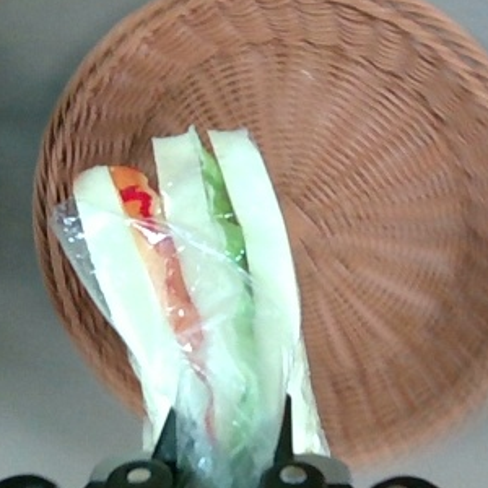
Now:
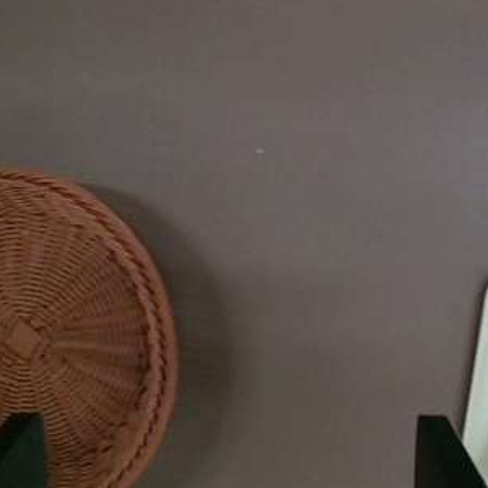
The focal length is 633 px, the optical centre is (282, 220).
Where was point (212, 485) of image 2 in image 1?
out of view
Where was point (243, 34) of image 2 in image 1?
out of view
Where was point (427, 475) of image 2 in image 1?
on the gripper
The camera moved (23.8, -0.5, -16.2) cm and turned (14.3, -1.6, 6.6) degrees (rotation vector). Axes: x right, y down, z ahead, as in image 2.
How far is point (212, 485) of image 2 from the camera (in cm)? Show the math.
Same point in image 1: out of view, so can't triangulate
Estimated depth: about 53.4 cm
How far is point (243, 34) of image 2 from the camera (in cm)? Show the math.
Same point in image 1: out of view, so can't triangulate
Estimated depth: about 51.7 cm
